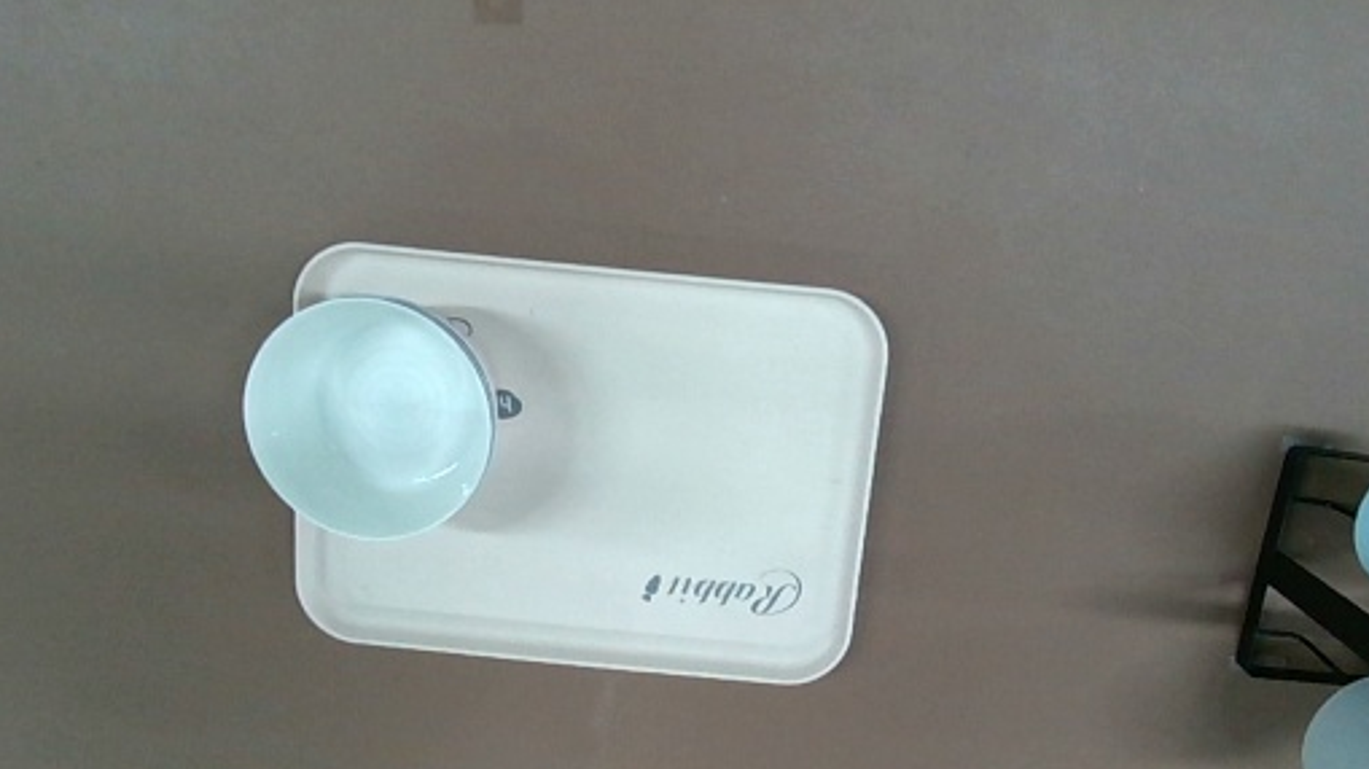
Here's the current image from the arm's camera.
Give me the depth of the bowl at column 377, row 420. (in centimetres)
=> 53.7 cm
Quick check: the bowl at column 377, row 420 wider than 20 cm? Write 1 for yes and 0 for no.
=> 0
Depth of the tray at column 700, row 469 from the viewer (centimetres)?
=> 55.8 cm
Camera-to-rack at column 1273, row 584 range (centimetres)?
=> 54.8 cm
